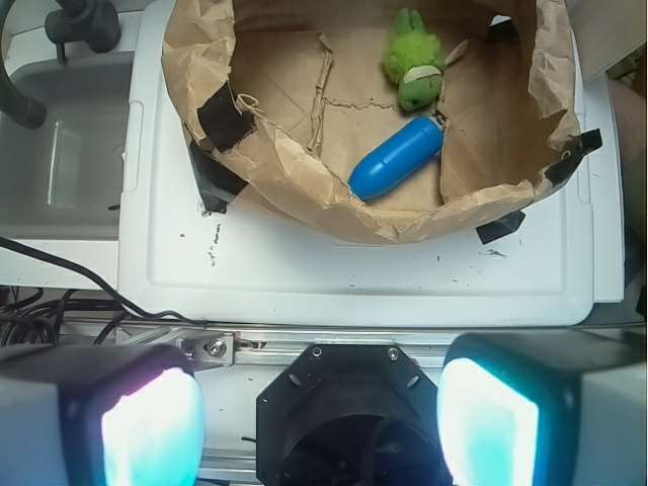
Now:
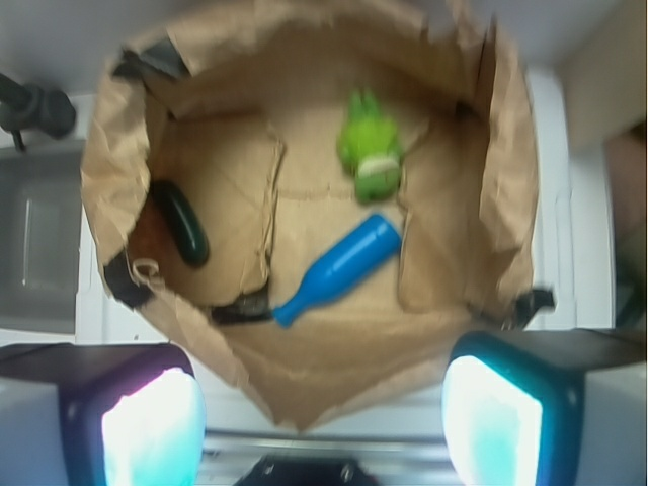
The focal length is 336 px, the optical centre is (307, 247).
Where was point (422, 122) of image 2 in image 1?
[460, 41]
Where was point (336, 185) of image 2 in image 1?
[379, 96]
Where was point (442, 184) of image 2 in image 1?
[476, 99]
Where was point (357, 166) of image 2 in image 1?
[403, 74]
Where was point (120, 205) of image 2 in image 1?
[213, 58]
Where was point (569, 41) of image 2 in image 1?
out of view
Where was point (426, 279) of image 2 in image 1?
[463, 182]
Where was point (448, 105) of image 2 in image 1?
[480, 30]
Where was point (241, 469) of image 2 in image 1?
[288, 358]
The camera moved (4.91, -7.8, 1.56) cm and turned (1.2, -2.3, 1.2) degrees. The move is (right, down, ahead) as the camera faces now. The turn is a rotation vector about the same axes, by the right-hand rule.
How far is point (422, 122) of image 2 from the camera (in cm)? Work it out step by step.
In image 1: (460, 41)
Lens distortion: too large to triangulate
Depth by eye ≈ 26.7 cm
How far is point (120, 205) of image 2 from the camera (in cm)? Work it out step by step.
In image 1: (213, 58)
Lens distortion: too large to triangulate
Depth by eye ≈ 16.9 cm
